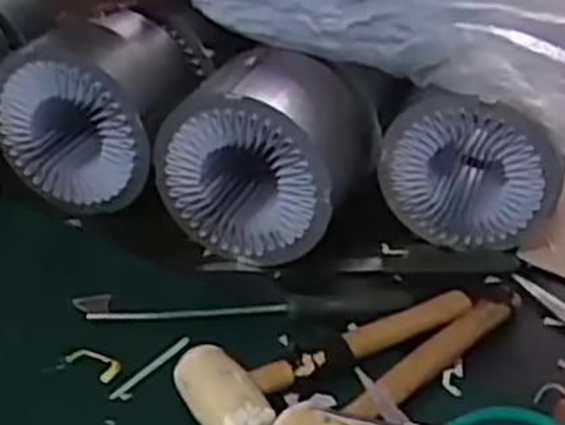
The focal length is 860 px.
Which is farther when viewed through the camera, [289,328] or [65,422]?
[289,328]

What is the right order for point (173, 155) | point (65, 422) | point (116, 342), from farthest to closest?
point (173, 155) > point (116, 342) > point (65, 422)

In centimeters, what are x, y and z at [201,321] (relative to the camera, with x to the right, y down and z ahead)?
(-6.3, 8.6, 67.3)

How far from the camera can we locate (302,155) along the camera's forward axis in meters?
0.672

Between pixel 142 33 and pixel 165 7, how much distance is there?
0.050m

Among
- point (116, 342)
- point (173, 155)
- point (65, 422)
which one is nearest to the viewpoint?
point (65, 422)

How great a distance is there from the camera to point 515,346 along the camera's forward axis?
2.255 ft

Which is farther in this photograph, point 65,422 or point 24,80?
point 24,80

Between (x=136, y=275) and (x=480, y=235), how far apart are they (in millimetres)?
310

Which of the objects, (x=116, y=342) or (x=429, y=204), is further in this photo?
(x=429, y=204)

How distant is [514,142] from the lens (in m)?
0.717

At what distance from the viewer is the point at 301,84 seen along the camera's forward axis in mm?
742

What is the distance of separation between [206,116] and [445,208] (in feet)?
0.794

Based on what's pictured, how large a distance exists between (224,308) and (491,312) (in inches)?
8.45

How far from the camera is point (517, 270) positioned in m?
0.770

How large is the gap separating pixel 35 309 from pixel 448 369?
32.1 centimetres

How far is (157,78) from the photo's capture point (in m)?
0.775

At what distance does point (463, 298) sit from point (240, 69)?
0.270m

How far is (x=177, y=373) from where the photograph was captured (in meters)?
0.597

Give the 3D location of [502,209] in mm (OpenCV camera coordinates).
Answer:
(194, -2, 761)

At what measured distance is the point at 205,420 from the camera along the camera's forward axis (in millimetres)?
572

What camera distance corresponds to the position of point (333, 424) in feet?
1.803

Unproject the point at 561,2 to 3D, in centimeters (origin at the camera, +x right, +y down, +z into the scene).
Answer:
(26.5, -20.0, 82.2)
